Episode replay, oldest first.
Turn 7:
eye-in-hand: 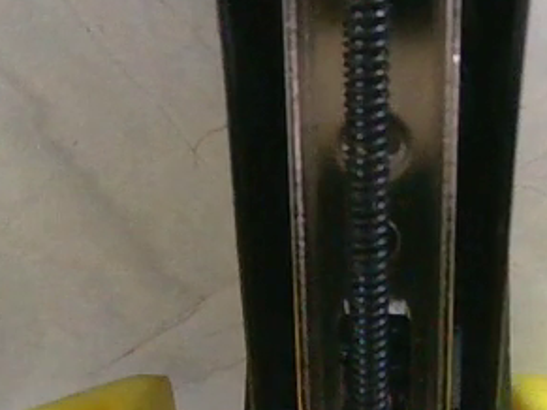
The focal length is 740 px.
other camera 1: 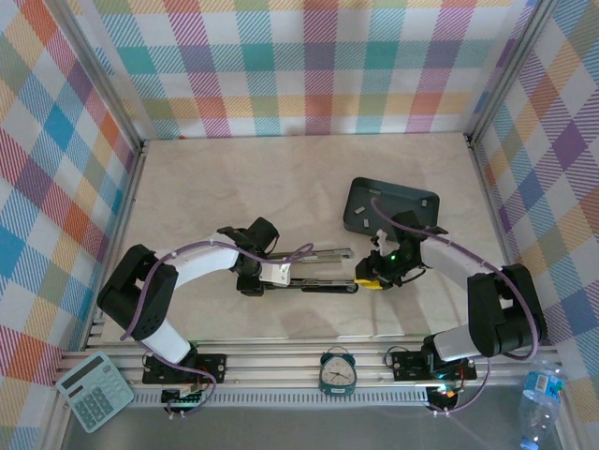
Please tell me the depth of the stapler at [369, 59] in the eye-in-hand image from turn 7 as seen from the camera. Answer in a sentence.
I'd estimate 2.1 in.

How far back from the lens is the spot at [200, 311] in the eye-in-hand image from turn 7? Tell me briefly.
Depth: 3.8 in.

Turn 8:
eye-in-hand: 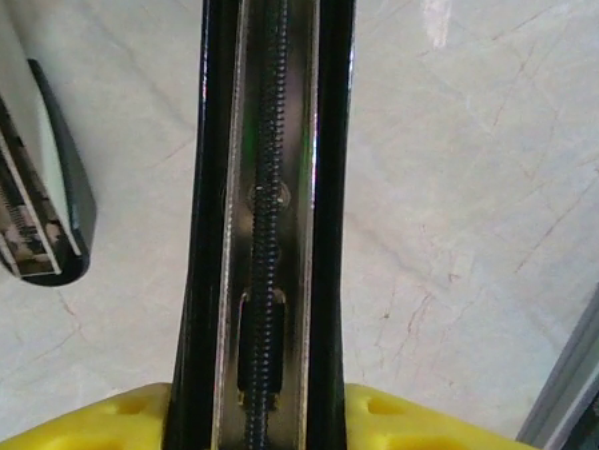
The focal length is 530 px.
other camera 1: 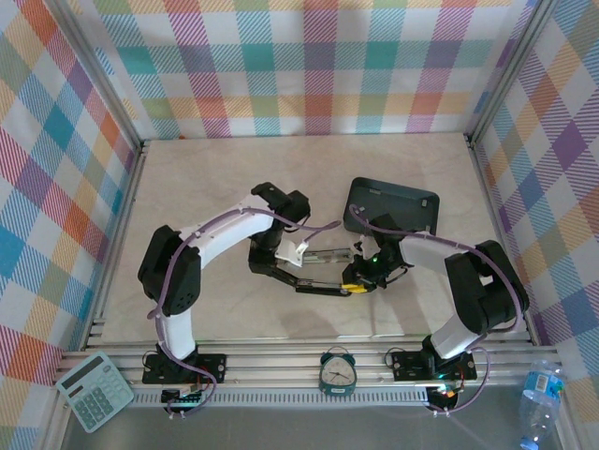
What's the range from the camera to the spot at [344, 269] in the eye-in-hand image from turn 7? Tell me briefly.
Looks like 2.5 in.

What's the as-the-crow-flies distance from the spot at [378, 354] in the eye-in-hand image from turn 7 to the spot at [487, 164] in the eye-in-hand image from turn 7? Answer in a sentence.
It's about 0.7 in.

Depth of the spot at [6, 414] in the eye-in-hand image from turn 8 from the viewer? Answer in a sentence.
I'd estimate 9.6 in.

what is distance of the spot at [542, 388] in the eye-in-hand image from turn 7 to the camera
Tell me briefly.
Depth: 3.3 in.

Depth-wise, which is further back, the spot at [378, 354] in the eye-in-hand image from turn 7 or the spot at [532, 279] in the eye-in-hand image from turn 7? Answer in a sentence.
The spot at [532, 279] in the eye-in-hand image from turn 7 is farther.

